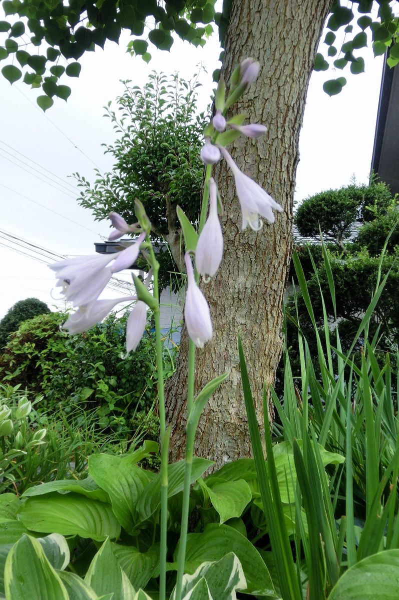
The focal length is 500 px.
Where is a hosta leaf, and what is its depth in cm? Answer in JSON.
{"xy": [69, 516], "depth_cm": 76.9}
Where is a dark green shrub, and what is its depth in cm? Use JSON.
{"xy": [340, 210], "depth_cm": 353.7}
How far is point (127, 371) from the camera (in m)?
1.945
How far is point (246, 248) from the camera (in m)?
1.037
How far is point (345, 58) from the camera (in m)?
1.834
